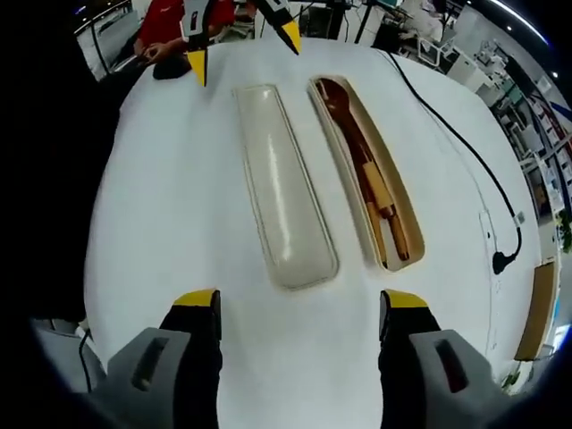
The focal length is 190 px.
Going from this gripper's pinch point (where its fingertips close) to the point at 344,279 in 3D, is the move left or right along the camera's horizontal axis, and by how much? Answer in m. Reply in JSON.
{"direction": "right", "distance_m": 0.029}

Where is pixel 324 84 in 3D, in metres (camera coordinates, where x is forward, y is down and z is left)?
(0.197, -0.156, -0.036)

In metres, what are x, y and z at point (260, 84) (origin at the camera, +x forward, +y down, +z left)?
(0.217, -0.172, 0.048)

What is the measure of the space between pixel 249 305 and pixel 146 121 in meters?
0.273

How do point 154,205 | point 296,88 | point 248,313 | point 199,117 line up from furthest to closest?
point 296,88, point 199,117, point 154,205, point 248,313

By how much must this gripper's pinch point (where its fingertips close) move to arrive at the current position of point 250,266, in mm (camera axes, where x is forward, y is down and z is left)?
(16, -10, 47)

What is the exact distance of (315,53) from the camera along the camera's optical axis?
0.266m

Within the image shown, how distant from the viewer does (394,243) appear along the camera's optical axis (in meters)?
0.153

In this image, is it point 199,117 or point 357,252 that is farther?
point 199,117

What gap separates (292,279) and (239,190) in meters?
0.089

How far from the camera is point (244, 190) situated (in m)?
0.164

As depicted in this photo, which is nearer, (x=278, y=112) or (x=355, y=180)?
(x=355, y=180)

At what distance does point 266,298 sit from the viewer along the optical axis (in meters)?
0.136

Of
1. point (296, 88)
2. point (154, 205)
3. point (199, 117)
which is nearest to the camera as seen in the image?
point (154, 205)

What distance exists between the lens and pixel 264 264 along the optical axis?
145 millimetres

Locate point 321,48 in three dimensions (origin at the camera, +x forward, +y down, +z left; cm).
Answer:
(27.8, -32.5, -5.2)

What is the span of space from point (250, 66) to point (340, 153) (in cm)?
21.6

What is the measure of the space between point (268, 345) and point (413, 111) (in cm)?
36.2

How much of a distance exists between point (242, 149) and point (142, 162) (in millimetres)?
129

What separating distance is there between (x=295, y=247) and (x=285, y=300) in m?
0.044

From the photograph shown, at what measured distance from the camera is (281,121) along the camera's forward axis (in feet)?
0.635

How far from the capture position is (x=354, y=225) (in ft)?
0.530

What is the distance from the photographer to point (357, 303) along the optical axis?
0.458ft

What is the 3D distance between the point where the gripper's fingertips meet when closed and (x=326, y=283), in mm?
21

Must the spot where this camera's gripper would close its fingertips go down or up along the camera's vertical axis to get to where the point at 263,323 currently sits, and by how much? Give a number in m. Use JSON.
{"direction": "down", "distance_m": 0.035}

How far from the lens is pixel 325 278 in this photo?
14.4 cm
